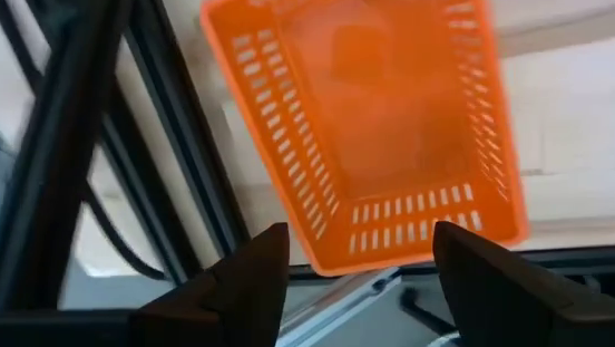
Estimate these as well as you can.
What distance separates the spot at pixel [409, 136] from the single orange basket at [369, 118]? Roughly is fine.
=> 3 centimeters
Please compare the spot at pixel [409, 136] and the spot at pixel [205, 281] and say which is nearer to the camera.
=> the spot at pixel [205, 281]
between the spot at pixel [218, 93] and the spot at pixel [133, 253] which is further from camera
=> the spot at pixel [133, 253]
In terms of distance from the camera, does the spot at pixel [348, 327] exceed the single orange basket at [369, 118]?
=> yes
How far apart are the spot at pixel [133, 253] and the spot at pixel [218, 93] in real space, point to point? Roughly is fine.
=> 18 centimeters
The spot at pixel [176, 153] — depth? Roughly is fine.
=> 27 centimeters
In this picture, how far from the camera is the spot at pixel [386, 192]? Roughly is fine.
=> 25 centimeters
How far do you reckon the spot at pixel [176, 153] is from the spot at pixel [348, 327]? Roughly is fine.
=> 21 centimeters
